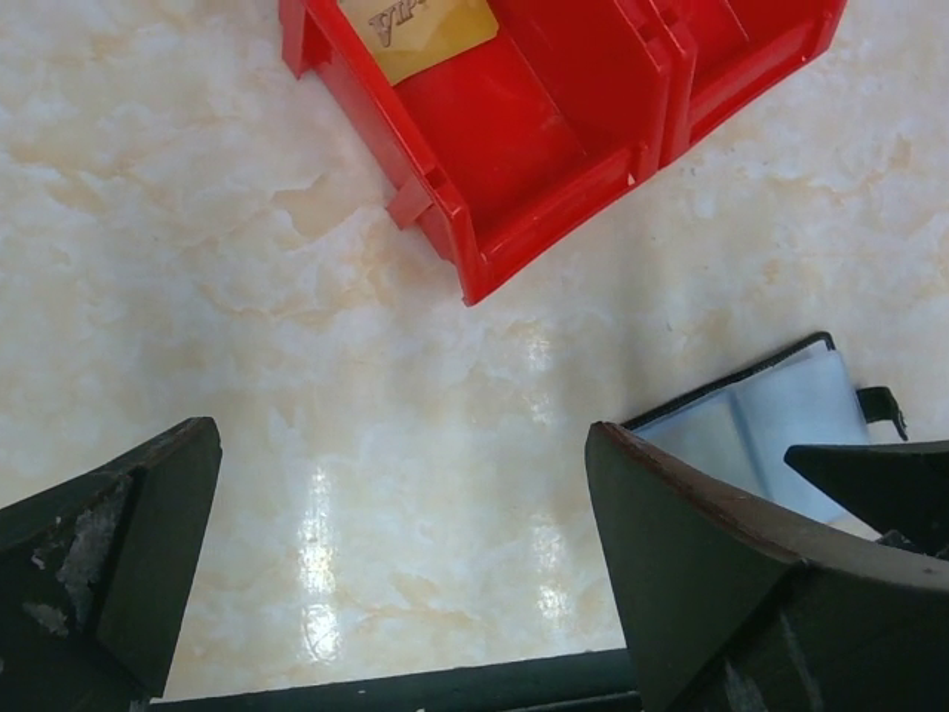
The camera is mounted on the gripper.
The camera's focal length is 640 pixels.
Prompt: Report the distance the bin at pixel (531, 163) lies ahead of the fingertips along the gripper's heading.
Response: 21.4 cm

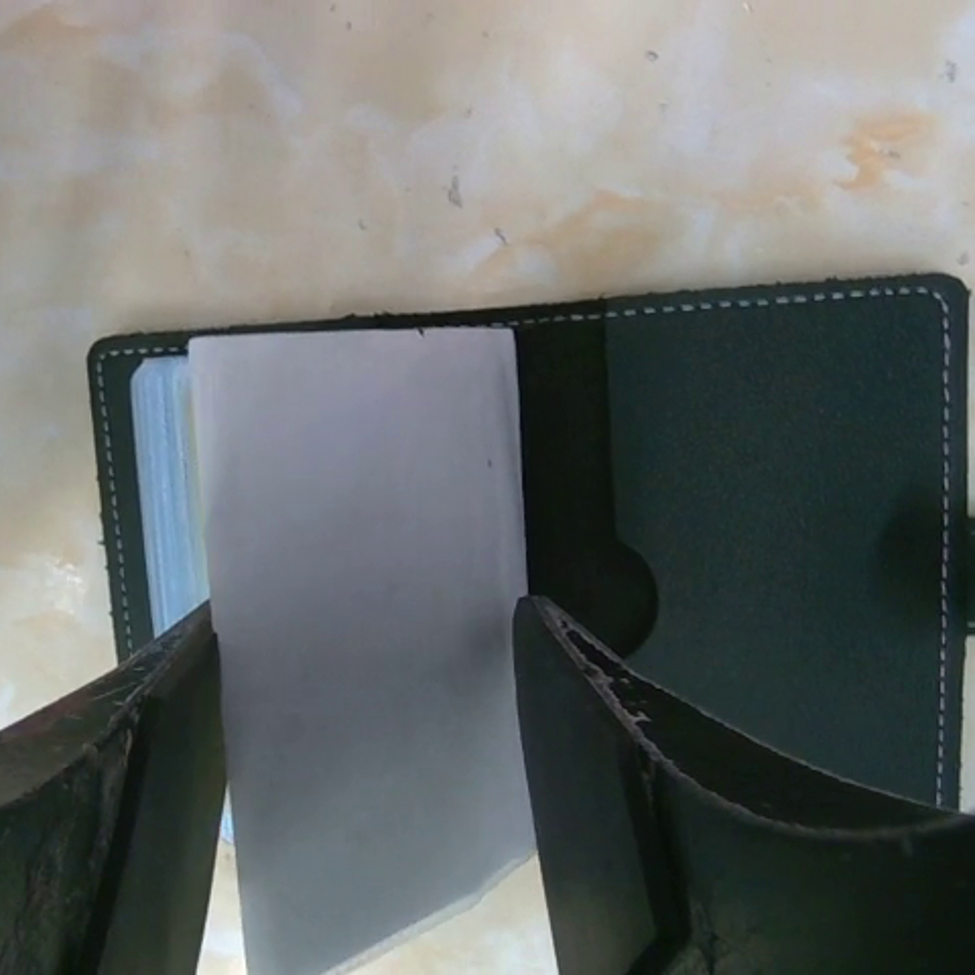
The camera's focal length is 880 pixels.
Prompt: Report the distance the open card holder at pixel (781, 529) lies ahead of the fingertips along the gripper's heading.
Response: 1.0 cm

